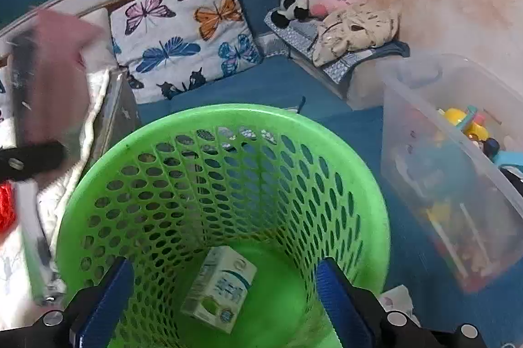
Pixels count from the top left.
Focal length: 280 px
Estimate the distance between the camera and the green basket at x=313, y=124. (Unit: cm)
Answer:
The distance from the camera to the green basket at x=313, y=124 is 24.9 centimeters.
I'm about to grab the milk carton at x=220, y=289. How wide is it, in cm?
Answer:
Edge to edge, the milk carton at x=220, y=289 spans 7.5 centimeters.
